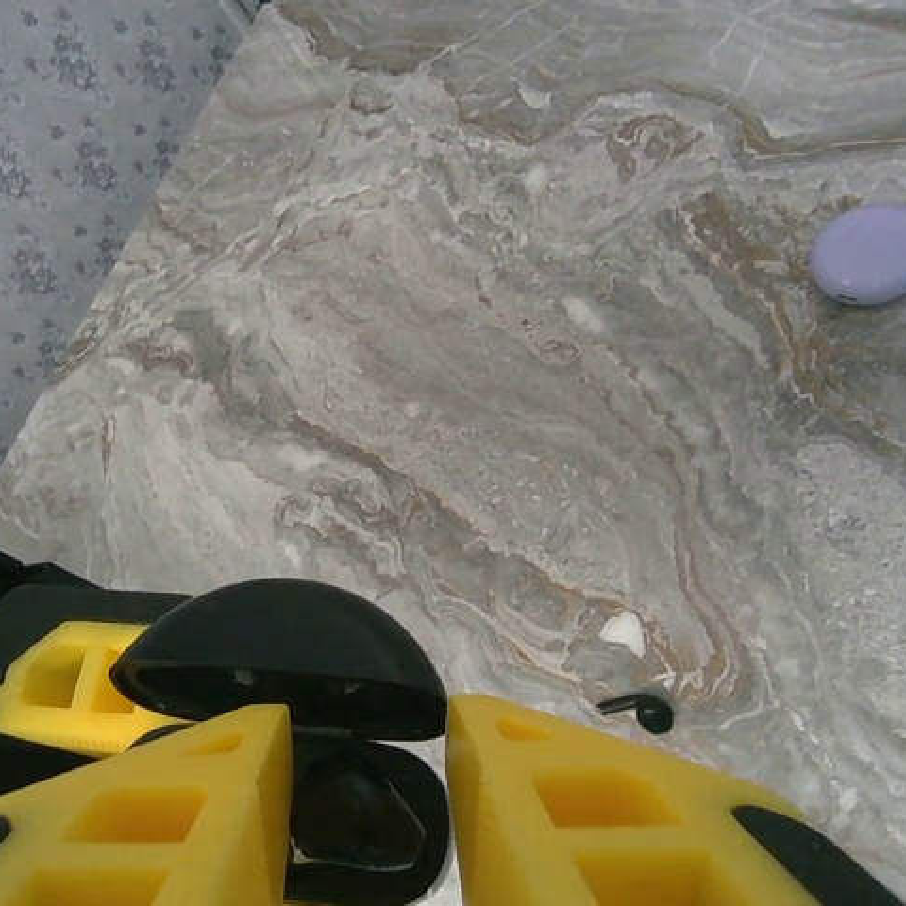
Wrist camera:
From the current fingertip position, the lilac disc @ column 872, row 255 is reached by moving 9.4 in right, 0.4 in up and 10.9 in forward.
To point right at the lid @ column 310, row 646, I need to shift 0.3 in left and 0.4 in up.
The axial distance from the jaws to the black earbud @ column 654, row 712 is 7.0 in.
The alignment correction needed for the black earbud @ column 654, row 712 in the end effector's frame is 5.1 in right and 6.8 in down.
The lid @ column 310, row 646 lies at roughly 3.7 in from the camera.
